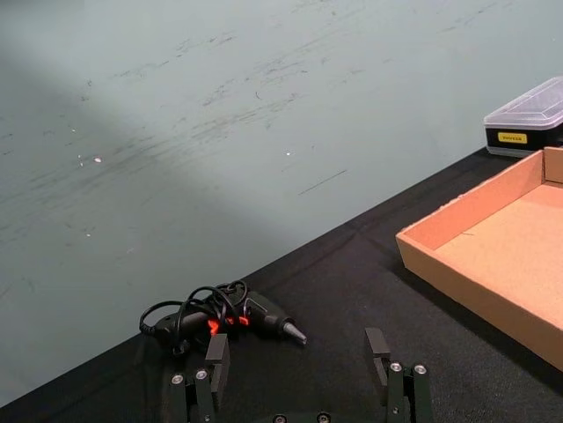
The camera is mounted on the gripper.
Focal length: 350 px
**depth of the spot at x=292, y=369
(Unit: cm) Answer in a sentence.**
From where the picture was taken, the spot at x=292, y=369 is about 28.5 cm away.

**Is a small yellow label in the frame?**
yep

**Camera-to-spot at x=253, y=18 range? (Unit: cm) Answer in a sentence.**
The camera sees the spot at x=253, y=18 at a depth of 60.2 cm.

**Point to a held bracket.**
I can't tell, because I don't see any held bracket.

